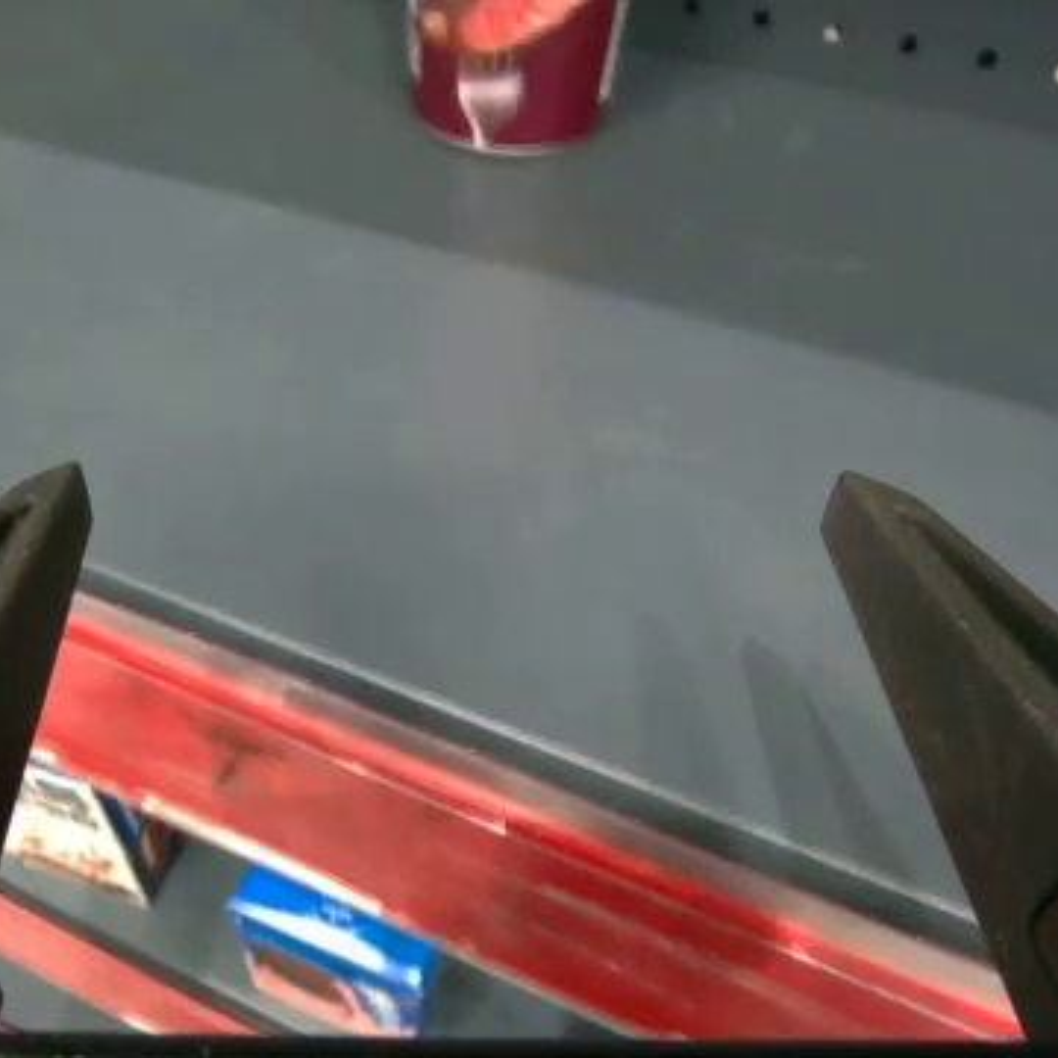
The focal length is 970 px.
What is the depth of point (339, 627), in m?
0.172
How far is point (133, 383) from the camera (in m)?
0.214
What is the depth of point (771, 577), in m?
0.178
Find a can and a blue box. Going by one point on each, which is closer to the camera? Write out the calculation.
Can: pixel (512, 57), depth ≈ 26.8 cm
Blue box: pixel (336, 965), depth ≈ 46.8 cm
Comparison: 26.8 < 46.8
Closer: can
